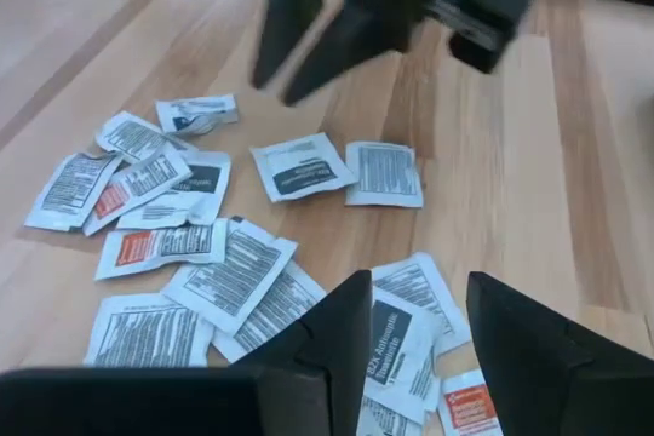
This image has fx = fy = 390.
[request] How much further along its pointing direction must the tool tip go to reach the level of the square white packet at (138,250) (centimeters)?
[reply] ~8.8 cm
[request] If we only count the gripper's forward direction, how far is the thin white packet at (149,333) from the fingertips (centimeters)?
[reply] ~5.2 cm
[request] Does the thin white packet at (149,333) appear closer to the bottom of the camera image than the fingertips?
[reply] Yes
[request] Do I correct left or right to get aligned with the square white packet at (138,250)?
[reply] Left
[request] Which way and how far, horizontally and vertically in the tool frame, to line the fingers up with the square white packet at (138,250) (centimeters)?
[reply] Left by 13.8 cm, down by 3.0 cm
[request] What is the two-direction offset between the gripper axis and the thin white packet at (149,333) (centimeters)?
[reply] Left by 11.8 cm, down by 5.6 cm
